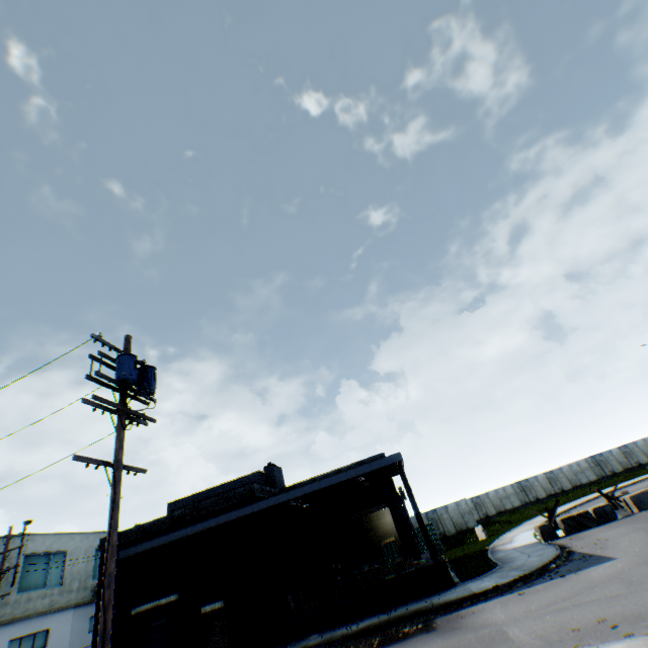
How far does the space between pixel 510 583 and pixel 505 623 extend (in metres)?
4.24

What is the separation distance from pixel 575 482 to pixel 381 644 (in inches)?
1923

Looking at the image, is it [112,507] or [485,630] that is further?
[485,630]

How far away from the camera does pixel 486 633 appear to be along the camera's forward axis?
9.26 m

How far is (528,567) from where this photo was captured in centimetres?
1387

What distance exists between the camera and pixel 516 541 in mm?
21391

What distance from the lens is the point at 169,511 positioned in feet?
74.3

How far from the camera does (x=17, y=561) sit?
75.9 ft

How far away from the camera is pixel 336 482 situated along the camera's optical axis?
16.9 meters

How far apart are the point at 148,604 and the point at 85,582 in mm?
16159

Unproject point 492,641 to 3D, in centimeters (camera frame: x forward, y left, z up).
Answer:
(862, -448, -844)

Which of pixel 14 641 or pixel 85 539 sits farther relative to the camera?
pixel 85 539

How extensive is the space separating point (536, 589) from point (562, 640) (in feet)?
16.3

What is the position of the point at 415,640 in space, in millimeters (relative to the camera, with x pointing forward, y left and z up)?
(10594, -2996, -10345)

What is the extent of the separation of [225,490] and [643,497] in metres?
25.9

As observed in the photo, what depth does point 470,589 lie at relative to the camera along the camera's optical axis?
1348cm

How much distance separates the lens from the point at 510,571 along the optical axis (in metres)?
14.2

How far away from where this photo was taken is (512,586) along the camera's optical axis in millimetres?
12695

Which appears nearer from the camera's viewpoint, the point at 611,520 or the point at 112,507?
the point at 112,507

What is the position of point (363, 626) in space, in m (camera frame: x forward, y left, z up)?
(13.49, -1.67, -12.59)

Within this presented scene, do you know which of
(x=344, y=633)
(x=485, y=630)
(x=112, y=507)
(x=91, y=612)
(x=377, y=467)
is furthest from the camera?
(x=91, y=612)

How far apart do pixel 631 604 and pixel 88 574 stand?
36.9 metres

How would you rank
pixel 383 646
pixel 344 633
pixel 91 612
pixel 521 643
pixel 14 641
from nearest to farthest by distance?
pixel 521 643 < pixel 383 646 < pixel 344 633 < pixel 14 641 < pixel 91 612
